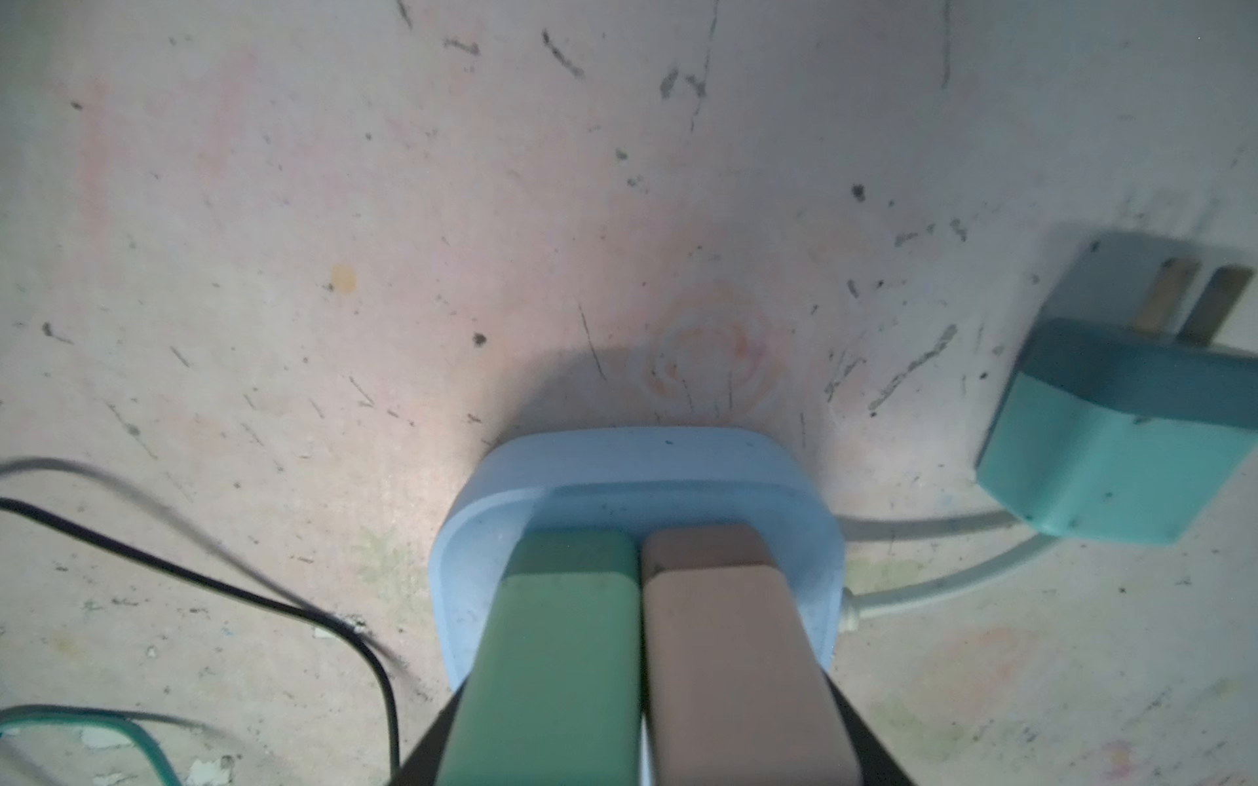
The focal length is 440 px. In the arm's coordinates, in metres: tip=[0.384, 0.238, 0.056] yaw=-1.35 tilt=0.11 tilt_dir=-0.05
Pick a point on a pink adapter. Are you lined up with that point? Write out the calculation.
Pink adapter: at (721, 647)
Where the gripper would land: (633, 538)
Offset right in the image ≈ 0.012 m
Offset up in the image ≈ 0.024 m (measured in the arm's xy plane; from this camera angle, the point appears below the landing spot)
Image right, in the arm's axes = (cos(yaw), sin(yaw)) = (cos(-1.35), sin(-1.35)) = (0.219, -0.976)
Image up, in the arm's axes = (-sin(yaw), cos(yaw)) = (0.976, 0.219)
Move = offset right * image right + offset up * image up = 0.012 * (0.219, -0.976) + 0.024 * (0.976, 0.219) = (0.026, -0.006) m
Goal = tip + move = (0.384, 0.238) + (0.026, -0.006) = (0.410, 0.232) m
Length of the move = sqrt(0.026^2 + (-0.006)^2) = 0.027 m
Lined up (within 0.02 m)? 0.027 >= 0.02, so no
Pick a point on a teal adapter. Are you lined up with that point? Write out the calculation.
Teal adapter: at (1116, 421)
Where the gripper would land: (633, 538)
Offset right in the image ≈ 0.103 m
Offset up in the image ≈ 0.045 m
Image right, in the arm's axes = (cos(yaw), sin(yaw)) = (cos(-1.35), sin(-1.35)) = (0.219, -0.976)
Image up, in the arm's axes = (-sin(yaw), cos(yaw)) = (0.976, 0.219)
Move = offset right * image right + offset up * image up = 0.103 * (0.219, -0.976) + 0.045 * (0.976, 0.219) = (0.066, -0.091) m
Goal = tip + move = (0.384, 0.238) + (0.066, -0.091) = (0.450, 0.147) m
Length of the move = sqrt(0.066^2 + (-0.091)^2) = 0.112 m
Lined up (within 0.02 m)? 0.112 >= 0.02, so no
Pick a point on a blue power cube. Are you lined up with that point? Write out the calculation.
Blue power cube: at (469, 544)
Where the gripper would land: (633, 538)
Offset right in the image ≈ -0.036 m
Offset up in the image ≈ 0.022 m
Image right, in the arm's axes = (cos(yaw), sin(yaw)) = (cos(-1.35), sin(-1.35)) = (0.219, -0.976)
Image up, in the arm's axes = (-sin(yaw), cos(yaw)) = (0.976, 0.219)
Move = offset right * image right + offset up * image up = -0.036 * (0.219, -0.976) + 0.022 * (0.976, 0.219) = (0.014, 0.040) m
Goal = tip + move = (0.384, 0.238) + (0.014, 0.040) = (0.398, 0.278) m
Length of the move = sqrt(0.014^2 + 0.040^2) = 0.042 m
Lined up (within 0.02 m)? 0.042 >= 0.02, so no
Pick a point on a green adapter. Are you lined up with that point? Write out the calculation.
Green adapter: at (1114, 459)
Where the gripper would land: (633, 538)
Offset right in the image ≈ 0.106 m
Offset up in the image ≈ 0.037 m
Image right, in the arm's axes = (cos(yaw), sin(yaw)) = (cos(-1.35), sin(-1.35)) = (0.219, -0.976)
Image up, in the arm's axes = (-sin(yaw), cos(yaw)) = (0.976, 0.219)
Move = offset right * image right + offset up * image up = 0.106 * (0.219, -0.976) + 0.037 * (0.976, 0.219) = (0.059, -0.095) m
Goal = tip + move = (0.384, 0.238) + (0.059, -0.095) = (0.443, 0.143) m
Length of the move = sqrt(0.059^2 + (-0.095)^2) = 0.112 m
Lined up (within 0.02 m)? 0.112 >= 0.02, so no
